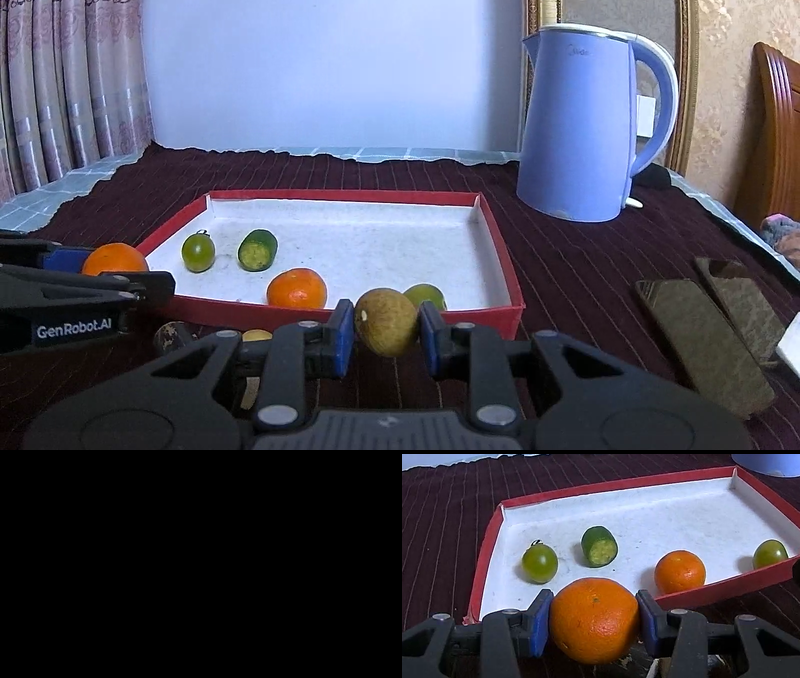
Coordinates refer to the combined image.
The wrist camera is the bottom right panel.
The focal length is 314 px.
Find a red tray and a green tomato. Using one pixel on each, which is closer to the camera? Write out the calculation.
Red tray: pixel (723, 591), depth ≈ 23.3 cm
Green tomato: pixel (539, 563), depth ≈ 27.6 cm
Comparison: 23.3 < 27.6
Answer: red tray
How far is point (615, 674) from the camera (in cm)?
17.8
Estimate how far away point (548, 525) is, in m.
0.372
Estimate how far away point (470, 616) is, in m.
0.216
